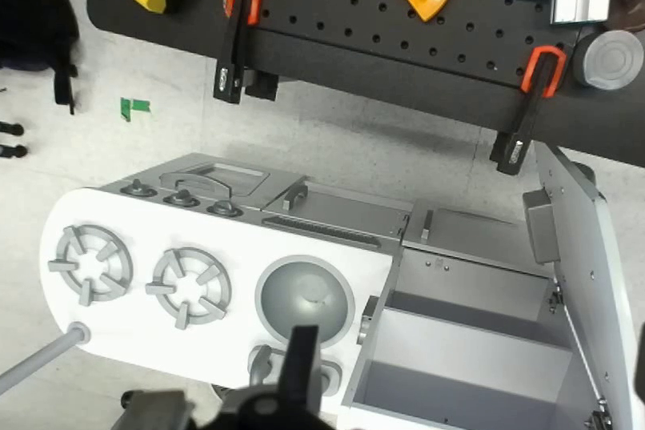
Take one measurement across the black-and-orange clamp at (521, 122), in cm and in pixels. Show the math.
Real size ~ 11.0 cm
Endpoints: (501, 172), (554, 47)
Apparent size = sqrt((554 - 501)**2 + (172 - 47)**2) = 136 px
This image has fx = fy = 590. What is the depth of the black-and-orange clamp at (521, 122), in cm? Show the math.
Distance = focal length * real size / apparent size = 590 * 11.0 / 136 = 47.7 cm
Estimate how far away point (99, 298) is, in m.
1.005
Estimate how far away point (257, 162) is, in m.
1.354
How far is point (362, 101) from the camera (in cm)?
126.2
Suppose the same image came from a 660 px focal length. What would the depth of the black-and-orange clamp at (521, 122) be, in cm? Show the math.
Distance = focal length * real size / apparent size = 660 * 11.0 / 136 = 53.4 cm
